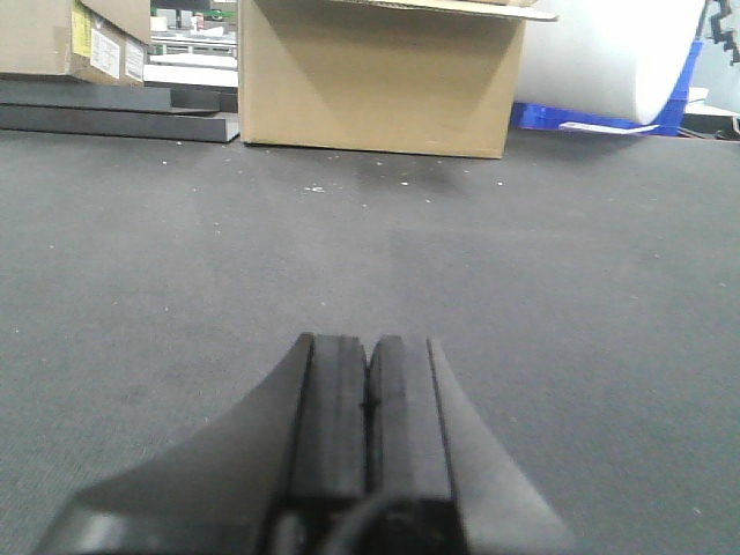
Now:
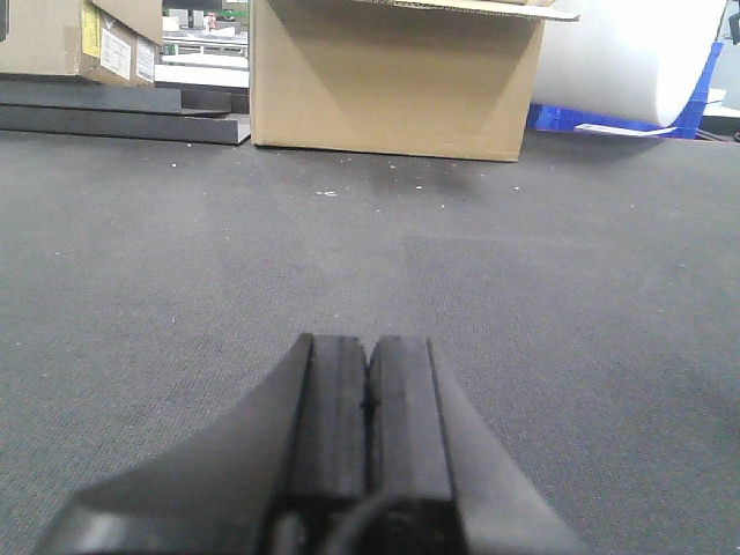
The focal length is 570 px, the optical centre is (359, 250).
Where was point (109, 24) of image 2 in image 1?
[98, 24]
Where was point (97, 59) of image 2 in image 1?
[87, 59]
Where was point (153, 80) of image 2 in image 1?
[142, 79]
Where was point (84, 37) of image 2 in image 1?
[75, 37]
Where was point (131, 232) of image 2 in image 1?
[123, 227]
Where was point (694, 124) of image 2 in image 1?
[675, 122]
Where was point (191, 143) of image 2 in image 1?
[181, 142]
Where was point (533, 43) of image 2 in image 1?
[515, 43]
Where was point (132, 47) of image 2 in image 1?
[121, 47]
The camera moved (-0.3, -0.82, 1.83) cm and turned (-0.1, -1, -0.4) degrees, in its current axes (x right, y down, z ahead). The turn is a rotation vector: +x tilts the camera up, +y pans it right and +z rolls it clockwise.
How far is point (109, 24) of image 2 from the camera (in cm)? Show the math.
Same point in image 1: (98, 24)
Lens distortion: small
With the camera's turn undone = (98, 24) rotated by (0.1, 1, 0.4) degrees = (111, 23)
Shift in x = 111 - 109 = 2 px, too small to triangulate
Estimated depth ≈ 92.6 cm
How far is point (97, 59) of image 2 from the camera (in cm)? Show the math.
Same point in image 1: (87, 59)
Lens distortion: small
With the camera's turn undone = (87, 59) rotated by (0.1, 1, 0.4) degrees = (100, 58)
Shift in x = 100 - 97 = 3 px, too small to triangulate
Estimated depth ≈ 90.9 cm
